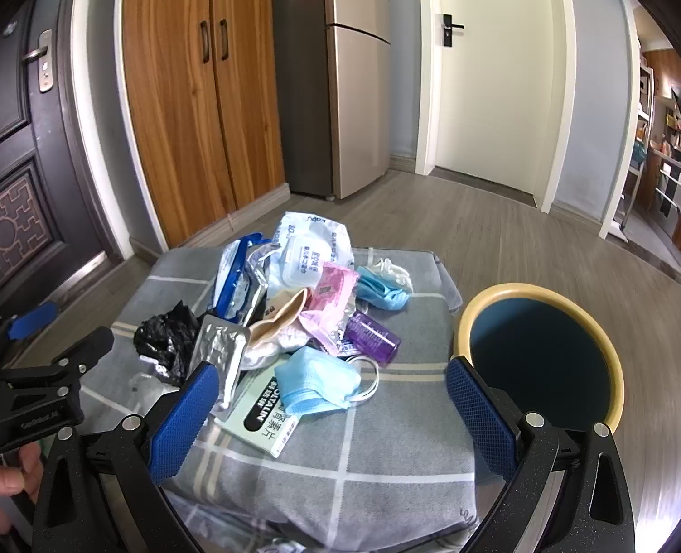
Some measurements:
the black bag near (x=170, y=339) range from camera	0.26 m.
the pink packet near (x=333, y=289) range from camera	0.31 m.
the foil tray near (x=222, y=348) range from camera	0.25 m.
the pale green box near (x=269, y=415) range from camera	0.23 m.
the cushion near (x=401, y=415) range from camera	0.25 m.
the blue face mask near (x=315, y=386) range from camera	0.23 m.
